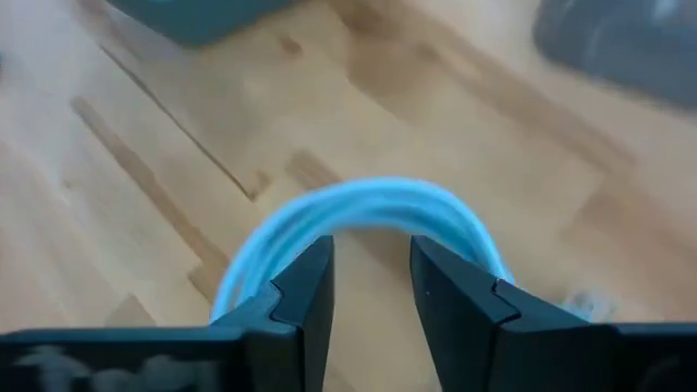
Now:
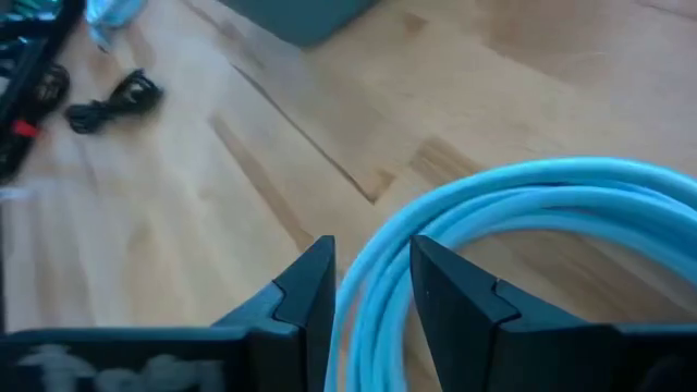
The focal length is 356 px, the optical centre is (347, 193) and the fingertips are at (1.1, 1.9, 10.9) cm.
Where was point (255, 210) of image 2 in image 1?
[135, 204]
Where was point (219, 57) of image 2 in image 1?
[81, 32]
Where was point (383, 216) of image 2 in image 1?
[262, 213]
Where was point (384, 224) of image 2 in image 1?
[264, 221]
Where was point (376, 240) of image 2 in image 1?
[257, 234]
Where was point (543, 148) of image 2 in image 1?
[389, 171]
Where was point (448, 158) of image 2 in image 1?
[317, 168]
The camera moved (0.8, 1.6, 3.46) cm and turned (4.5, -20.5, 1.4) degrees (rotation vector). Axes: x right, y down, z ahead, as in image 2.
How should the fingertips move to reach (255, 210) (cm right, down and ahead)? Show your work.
Match in image 1: (135, 204)
Lens distortion: small, but the point shifts too little to triangulate reliably
Estimated depth ≈ 21.1 cm
Right of the camera = (x − centre x) × depth / focal length = (255 − 347) × 21.1 / 356 = -5.5 cm
Down from the camera = (y − centre y) × depth / focal length = (210 − 193) × 21.1 / 356 = 1.0 cm
From the fingertips = (right, down, depth) − fingertips = (-5.5, 1.0, 21.1) − (1.1, 1.9, 10.9) = (-6.6, -0.9, 10.2) cm
Between the fingers? no
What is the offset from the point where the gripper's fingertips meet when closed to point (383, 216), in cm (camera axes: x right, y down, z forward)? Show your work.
Match in image 1: (262, 213)
Lens distortion: small
Corrected for the turn = (262, 213) rotated by (-4.5, 20.5, -1.4) degrees = (392, 241)
Disparity in y = 241 − 216 = 25 px
Pixels from centre = 241 − 193 = 48 px
Depth = (focal length × move down − pixels from centre × move ahead) / disparity = (356 × 1.6 − 48 × 3.46) / 25 = (569.6 − 166.08) / 25 = 403.52 / 25 = 16.1 cm
Right of the camera = (x − centre x) × depth / focal length = (383 − 347) × 16.1 / 356 = 1.6 cm
Down from the camera = (y − centre y) × depth / focal length = (216 − 193) × 16.1 / 356 = 1.0 cm
From the fingertips = (right, down, depth) − fingertips = (1.6, 1.0, 16.1) − (1.1, 1.9, 10.9) = (0.5, -0.9, 5.2) cm
Between the fingers? no
